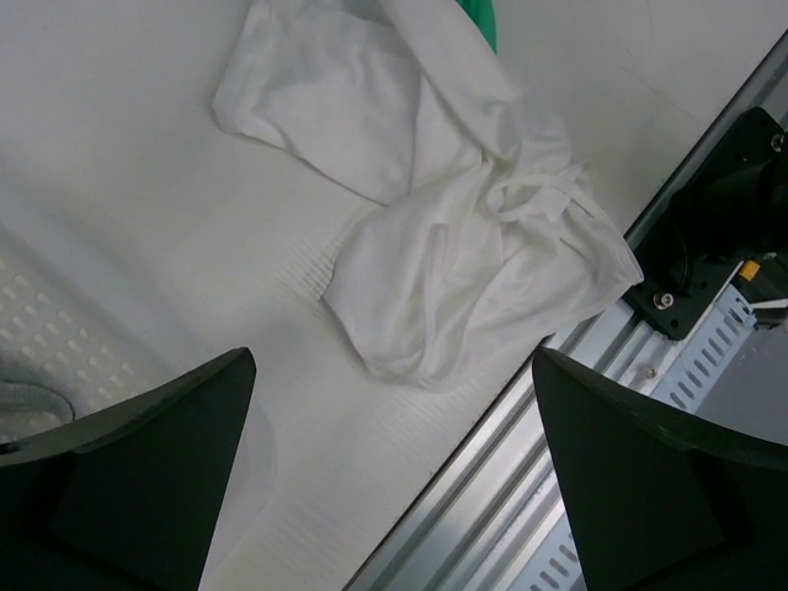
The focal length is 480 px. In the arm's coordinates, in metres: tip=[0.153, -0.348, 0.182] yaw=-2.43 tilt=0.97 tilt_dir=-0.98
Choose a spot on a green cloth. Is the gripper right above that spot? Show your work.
Green cloth: at (480, 17)
Where the gripper would land: (352, 347)
Error right in the picture ≈ 0.085 m
Error up in the picture ≈ 0.224 m
Picture right, in the arm's axes = (cos(yaw), sin(yaw)) = (cos(-2.43), sin(-2.43)) = (-0.757, -0.653)
Picture up, in the arm's axes = (-sin(yaw), cos(yaw)) = (0.653, -0.757)
Move = error right * picture right + error up * picture up = 0.085 * (-0.757, -0.653) + 0.224 * (0.653, -0.757) = (0.082, -0.225) m
Goal = tip + move = (0.153, -0.348) + (0.082, -0.225) = (0.235, -0.573) m
Length of the move = sqrt(0.082^2 + (-0.225)^2) = 0.239 m
Lined up (within 0.02 m)? 0.239 >= 0.02, so no
